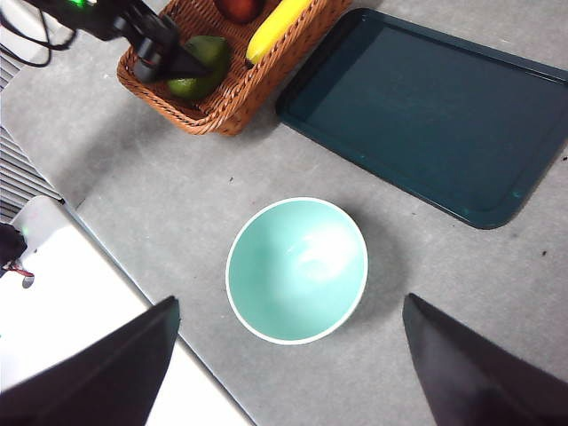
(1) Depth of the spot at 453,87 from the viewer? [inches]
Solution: Approx. 15in.
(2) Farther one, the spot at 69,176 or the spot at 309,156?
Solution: The spot at 69,176.
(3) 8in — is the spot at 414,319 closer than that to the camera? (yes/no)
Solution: Yes.
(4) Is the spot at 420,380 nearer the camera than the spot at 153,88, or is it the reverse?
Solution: The spot at 420,380.
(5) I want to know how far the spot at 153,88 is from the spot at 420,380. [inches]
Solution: Approx. 18in.
